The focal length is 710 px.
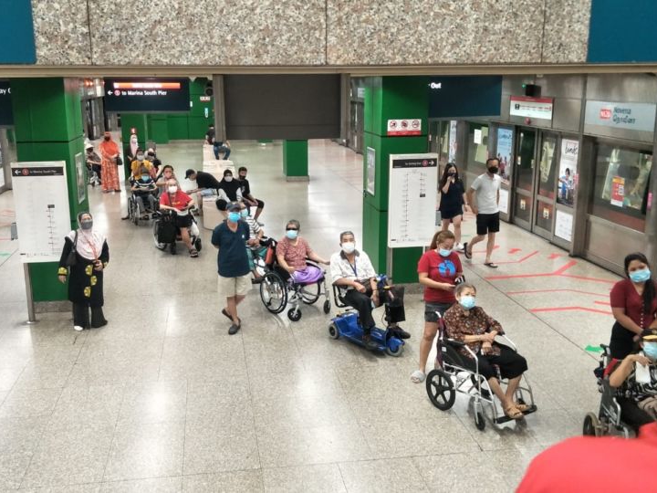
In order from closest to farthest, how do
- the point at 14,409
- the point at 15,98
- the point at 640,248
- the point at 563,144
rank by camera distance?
the point at 14,409
the point at 15,98
the point at 640,248
the point at 563,144

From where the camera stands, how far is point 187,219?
12566mm

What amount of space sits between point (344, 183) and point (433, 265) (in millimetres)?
13813

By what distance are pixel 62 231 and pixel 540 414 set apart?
590 centimetres

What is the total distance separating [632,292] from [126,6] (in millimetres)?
4591

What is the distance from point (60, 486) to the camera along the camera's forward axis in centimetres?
519

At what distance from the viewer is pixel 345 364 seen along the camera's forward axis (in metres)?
7.56

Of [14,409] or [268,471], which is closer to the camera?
[268,471]

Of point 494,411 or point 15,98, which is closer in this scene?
point 494,411

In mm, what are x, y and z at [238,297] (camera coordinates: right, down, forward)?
(-1103, 621, 8692)

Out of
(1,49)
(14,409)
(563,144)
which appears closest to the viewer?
(1,49)

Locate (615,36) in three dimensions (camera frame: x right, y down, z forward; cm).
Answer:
(175, -128, 441)

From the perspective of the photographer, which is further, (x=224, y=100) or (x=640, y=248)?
(x=640, y=248)

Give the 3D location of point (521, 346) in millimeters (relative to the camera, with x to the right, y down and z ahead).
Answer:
(2162, 1121, 8072)

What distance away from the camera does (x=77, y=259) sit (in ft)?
27.6

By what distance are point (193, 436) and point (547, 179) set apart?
9437 millimetres

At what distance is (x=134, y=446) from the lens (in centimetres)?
577

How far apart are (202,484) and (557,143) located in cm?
977

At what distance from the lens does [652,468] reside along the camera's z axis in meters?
1.09

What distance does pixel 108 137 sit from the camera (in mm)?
19094

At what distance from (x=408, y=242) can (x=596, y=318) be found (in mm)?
2548

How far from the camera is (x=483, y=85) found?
380 inches

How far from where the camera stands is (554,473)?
1136 millimetres
